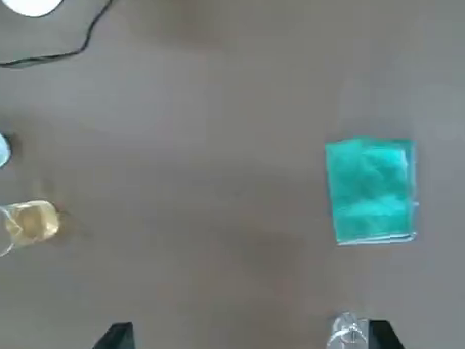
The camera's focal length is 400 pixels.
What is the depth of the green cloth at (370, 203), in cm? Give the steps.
Physical span ≈ 14.5 cm
Opposite edges: (369, 138), (371, 242)
Span in pixels = √((371 - 369)² + (242 - 138)²) = 104 px
Depth = focal length · physical span / span in pixels = 400 · 14.5 / 104 = 55.8 cm
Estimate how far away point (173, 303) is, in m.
0.643
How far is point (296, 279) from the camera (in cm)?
59.6
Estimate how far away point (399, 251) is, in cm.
56.0
